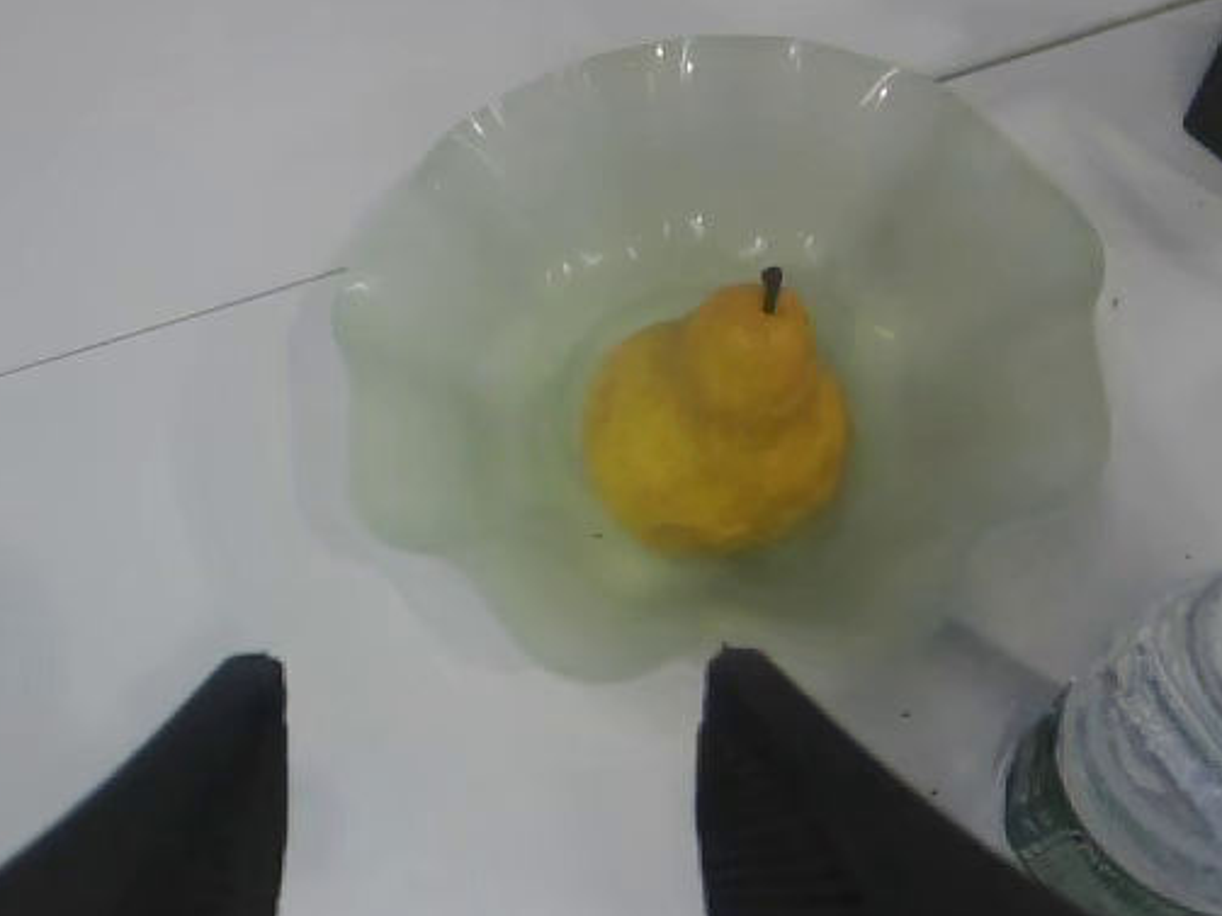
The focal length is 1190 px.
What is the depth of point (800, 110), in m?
0.389
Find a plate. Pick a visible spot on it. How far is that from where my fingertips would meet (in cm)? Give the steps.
Where the fingertips would meet: pixel (490, 737), depth ≈ 12.0 cm
Plate: pixel (419, 363), depth ≈ 38.0 cm
Forward = object depth - fingertip depth = 38.0 - 12.0 = 26.0 cm
Right of the fingertips ≈ -1.8 cm
Down from the fingertips ≈ -5.1 cm
Distance = √(forward² + right² + down²) = √(26.0² + (-1.8)² + (-5.1)²) = 26.6 cm
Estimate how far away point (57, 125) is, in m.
0.512
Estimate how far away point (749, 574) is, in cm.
35.2
